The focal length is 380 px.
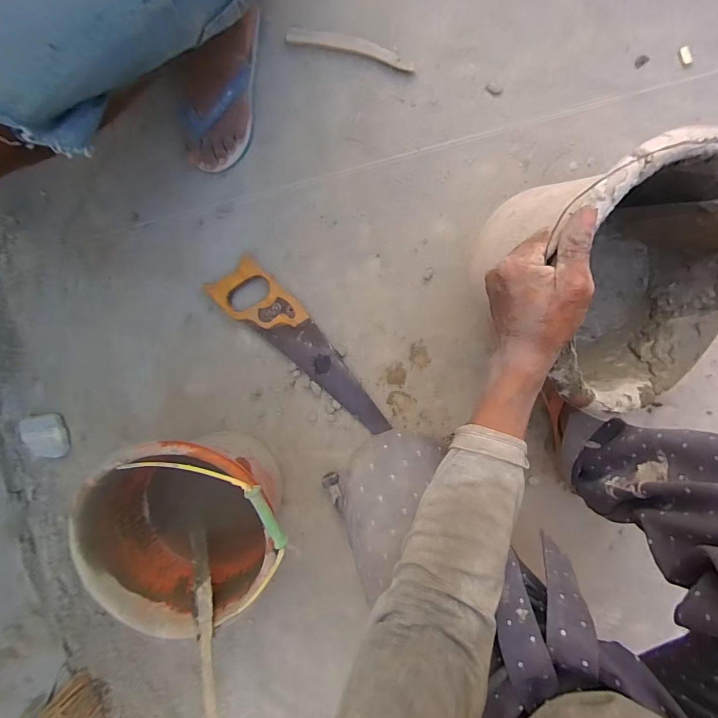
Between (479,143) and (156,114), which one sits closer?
(479,143)

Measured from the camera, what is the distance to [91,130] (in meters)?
0.39

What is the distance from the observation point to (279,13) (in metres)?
0.59

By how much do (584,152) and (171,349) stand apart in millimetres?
737

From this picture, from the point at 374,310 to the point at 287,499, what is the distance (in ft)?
1.20

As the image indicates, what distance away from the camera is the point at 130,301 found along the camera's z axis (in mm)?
687

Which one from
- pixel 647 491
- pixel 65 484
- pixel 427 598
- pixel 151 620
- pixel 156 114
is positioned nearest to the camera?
pixel 427 598

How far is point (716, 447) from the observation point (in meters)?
0.34

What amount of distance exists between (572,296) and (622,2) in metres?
0.56

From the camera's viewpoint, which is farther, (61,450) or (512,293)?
(61,450)

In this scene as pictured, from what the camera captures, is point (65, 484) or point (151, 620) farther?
point (65, 484)

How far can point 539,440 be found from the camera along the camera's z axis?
2.027 ft

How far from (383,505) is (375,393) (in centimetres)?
27.7

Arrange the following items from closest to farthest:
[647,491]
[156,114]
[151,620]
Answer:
[647,491]
[151,620]
[156,114]

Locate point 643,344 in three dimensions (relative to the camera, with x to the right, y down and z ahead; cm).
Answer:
(35.8, -1.8, 48.3)

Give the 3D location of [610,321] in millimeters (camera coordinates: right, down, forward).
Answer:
(339, -50, 516)

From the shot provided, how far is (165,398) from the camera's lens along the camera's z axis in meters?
0.69

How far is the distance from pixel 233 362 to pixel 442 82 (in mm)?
554

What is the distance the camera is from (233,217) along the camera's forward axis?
638mm

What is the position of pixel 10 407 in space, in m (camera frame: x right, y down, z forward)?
(-0.656, 0.092, 0.723)

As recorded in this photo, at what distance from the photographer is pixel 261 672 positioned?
736 mm

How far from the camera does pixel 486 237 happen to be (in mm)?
470

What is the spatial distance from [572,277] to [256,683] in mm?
890
